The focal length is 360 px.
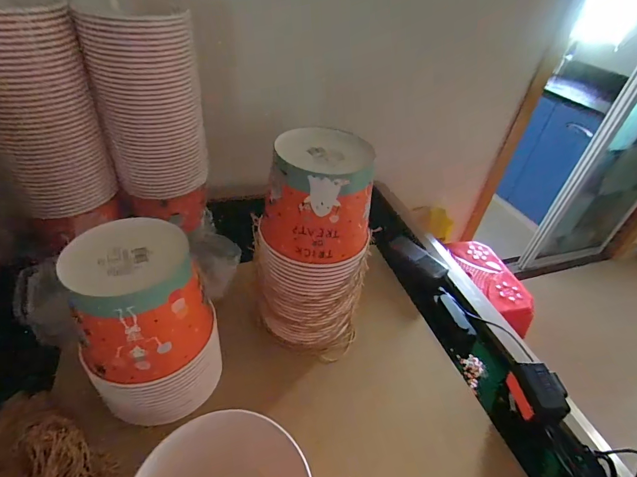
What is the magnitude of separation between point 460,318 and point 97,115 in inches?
27.91

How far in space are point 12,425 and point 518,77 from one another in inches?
53.79

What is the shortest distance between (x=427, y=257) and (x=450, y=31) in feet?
2.658

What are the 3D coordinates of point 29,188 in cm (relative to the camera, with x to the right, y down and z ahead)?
(-42.8, -7.4, 52.9)

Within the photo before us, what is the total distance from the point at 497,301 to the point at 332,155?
2.433 ft

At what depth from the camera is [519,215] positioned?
7.310 feet

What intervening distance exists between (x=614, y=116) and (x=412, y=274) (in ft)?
5.176

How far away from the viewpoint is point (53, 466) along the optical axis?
0.391 meters

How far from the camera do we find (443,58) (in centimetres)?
117.5

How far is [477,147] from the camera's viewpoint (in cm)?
125.0

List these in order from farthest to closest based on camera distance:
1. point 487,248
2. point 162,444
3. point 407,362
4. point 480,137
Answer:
point 480,137 > point 487,248 > point 407,362 > point 162,444

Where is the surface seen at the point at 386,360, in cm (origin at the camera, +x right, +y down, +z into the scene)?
(11.7, 21.0, 61.5)

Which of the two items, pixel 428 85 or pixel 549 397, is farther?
pixel 428 85

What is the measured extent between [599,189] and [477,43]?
1.463 m

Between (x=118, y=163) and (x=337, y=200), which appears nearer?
(x=337, y=200)

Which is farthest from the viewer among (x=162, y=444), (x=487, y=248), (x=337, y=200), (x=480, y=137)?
(x=480, y=137)

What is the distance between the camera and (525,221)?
2196 mm

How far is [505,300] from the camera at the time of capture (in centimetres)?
96.2

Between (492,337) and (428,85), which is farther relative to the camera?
(428,85)

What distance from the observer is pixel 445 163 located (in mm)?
1343

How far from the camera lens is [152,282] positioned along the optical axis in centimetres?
36.9

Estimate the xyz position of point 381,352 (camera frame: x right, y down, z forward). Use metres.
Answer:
(0.109, 0.199, 0.622)

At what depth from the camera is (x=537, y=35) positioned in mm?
1009
